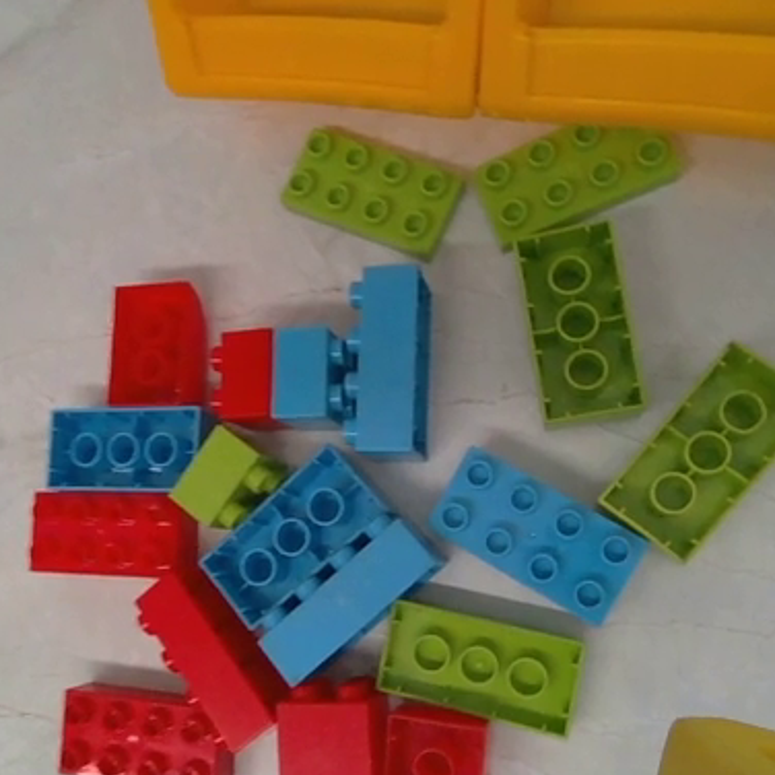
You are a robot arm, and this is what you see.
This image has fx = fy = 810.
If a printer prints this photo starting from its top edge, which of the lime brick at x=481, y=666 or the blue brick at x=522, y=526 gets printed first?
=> the blue brick
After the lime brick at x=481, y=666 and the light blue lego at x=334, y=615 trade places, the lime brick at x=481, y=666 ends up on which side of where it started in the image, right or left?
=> left
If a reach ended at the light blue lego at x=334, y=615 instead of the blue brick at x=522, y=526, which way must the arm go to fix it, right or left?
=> right
